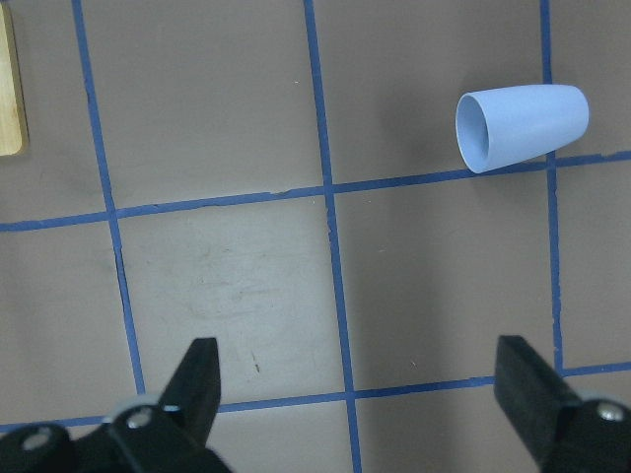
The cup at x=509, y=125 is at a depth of 41.7 centimetres.
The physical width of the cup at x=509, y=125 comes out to 7.0 centimetres.
